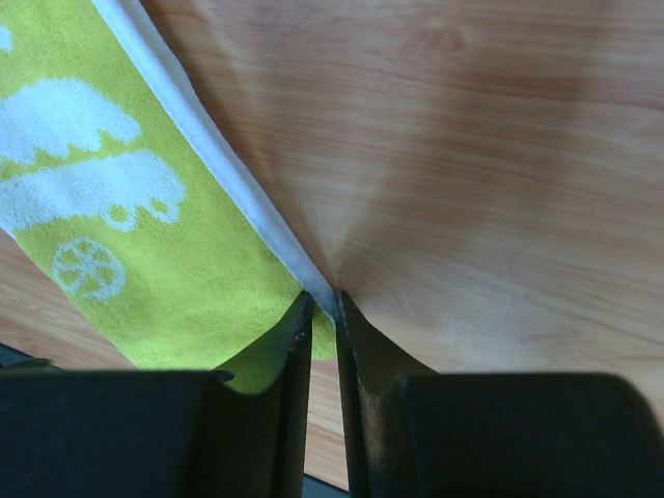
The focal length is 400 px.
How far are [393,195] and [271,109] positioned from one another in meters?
0.043

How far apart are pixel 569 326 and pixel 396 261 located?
55mm

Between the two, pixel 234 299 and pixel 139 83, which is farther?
pixel 234 299

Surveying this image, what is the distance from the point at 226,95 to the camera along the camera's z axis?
0.117 m

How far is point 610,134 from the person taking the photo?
8.7 centimetres

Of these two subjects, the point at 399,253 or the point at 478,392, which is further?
the point at 399,253

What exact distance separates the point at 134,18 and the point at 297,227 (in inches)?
2.95

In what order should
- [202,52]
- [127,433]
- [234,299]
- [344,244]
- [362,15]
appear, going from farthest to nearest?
[234,299] → [344,244] → [202,52] → [362,15] → [127,433]

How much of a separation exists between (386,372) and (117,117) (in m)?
0.109

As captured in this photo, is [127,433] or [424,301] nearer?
[127,433]

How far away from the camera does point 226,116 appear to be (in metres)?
0.121

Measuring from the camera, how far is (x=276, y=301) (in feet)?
0.486

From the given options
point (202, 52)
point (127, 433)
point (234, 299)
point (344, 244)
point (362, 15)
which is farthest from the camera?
point (234, 299)

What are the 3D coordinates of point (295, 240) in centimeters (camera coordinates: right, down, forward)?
(-1.1, -0.2, 13.4)

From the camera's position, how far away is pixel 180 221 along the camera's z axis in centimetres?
13.9

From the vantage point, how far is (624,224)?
0.097 meters

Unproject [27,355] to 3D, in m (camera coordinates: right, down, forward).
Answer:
(-0.249, 0.090, 0.330)

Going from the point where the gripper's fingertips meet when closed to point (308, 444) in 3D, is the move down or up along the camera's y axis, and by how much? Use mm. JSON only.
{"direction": "down", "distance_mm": 95}

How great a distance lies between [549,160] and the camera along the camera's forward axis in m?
0.095

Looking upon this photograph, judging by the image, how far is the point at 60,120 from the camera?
130 millimetres

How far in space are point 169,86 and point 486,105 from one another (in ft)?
0.274

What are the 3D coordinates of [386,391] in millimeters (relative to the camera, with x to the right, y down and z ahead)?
(6, 15, 41)

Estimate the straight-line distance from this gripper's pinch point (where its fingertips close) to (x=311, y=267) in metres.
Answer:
0.018

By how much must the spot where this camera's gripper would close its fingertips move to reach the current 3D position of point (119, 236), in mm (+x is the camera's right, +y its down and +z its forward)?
(-80, -25, 6)

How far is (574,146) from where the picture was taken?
91 mm

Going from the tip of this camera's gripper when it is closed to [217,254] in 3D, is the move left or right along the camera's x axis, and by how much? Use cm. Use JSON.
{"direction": "left", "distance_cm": 3.8}

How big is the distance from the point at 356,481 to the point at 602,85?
9.5cm
